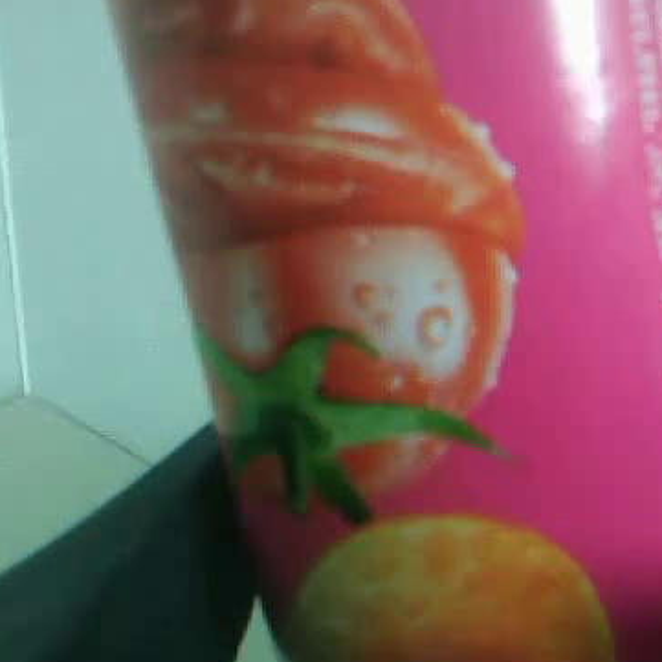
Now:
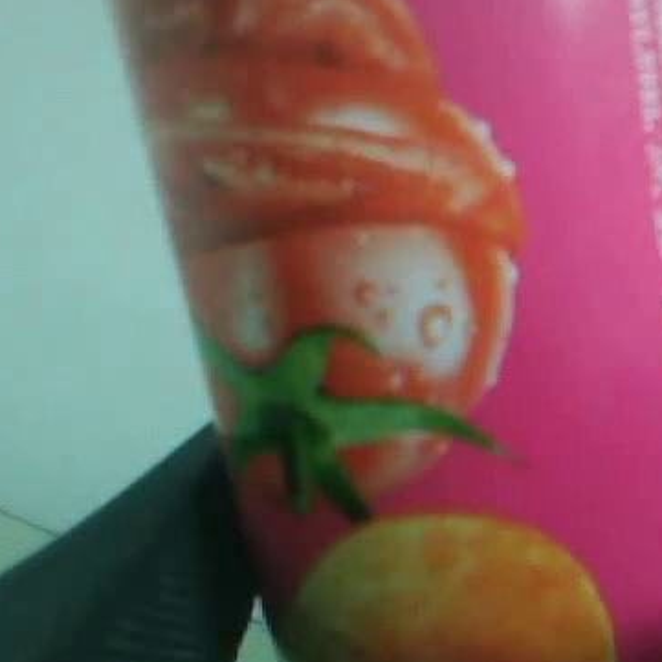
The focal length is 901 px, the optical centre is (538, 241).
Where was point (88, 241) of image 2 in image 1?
hidden
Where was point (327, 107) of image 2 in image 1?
moved
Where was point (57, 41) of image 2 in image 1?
hidden
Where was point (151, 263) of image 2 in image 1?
hidden
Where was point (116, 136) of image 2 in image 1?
hidden
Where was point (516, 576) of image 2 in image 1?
moved
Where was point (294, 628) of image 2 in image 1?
on the gripper
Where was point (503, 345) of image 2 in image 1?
moved
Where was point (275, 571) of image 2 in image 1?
on the gripper
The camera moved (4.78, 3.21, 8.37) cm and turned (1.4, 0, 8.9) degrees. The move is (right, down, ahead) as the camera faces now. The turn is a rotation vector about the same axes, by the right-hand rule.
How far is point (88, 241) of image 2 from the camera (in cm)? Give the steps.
In image 1: hidden, so can't triangulate
Depth by eye ≈ 48.4 cm
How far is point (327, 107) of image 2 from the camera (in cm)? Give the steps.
In image 1: it moved, so can't triangulate
Depth by eye ≈ 7.2 cm
